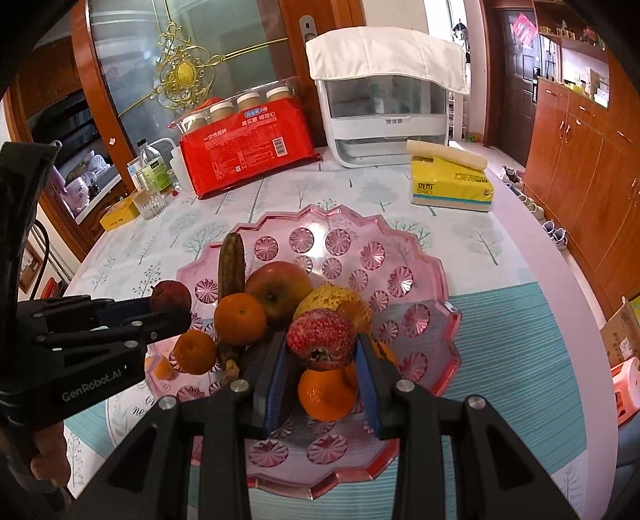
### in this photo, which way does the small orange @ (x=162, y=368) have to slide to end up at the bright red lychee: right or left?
right

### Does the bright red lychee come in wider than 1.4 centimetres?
yes

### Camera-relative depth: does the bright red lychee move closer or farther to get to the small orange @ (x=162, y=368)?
farther

